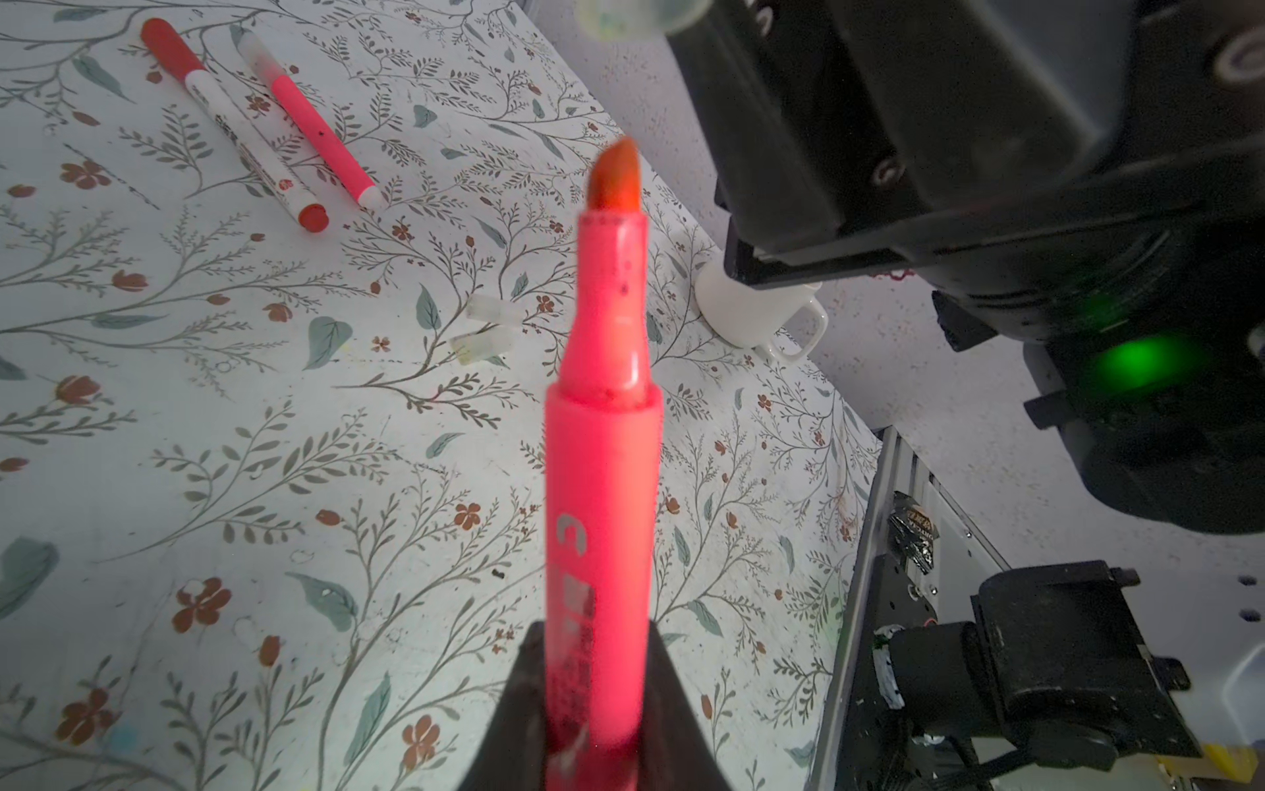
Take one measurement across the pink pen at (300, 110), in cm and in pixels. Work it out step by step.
Actual size ≈ 14.1 cm
Endpoints: (241, 36), (378, 208)
Size in the image = √((378 − 241)² + (208 − 36)²) = 220 px
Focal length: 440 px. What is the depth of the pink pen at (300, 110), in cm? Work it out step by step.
Depth = focal length × actual size ÷ size in the image = 440 × 14.1 ÷ 220 = 28.2 cm
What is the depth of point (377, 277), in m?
0.271
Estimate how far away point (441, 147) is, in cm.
35.9
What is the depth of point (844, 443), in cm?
48.1
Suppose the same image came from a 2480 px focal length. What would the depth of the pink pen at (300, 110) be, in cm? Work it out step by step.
Depth = focal length × actual size ÷ size in the image = 2480 × 14.1 ÷ 220 = 158.9 cm
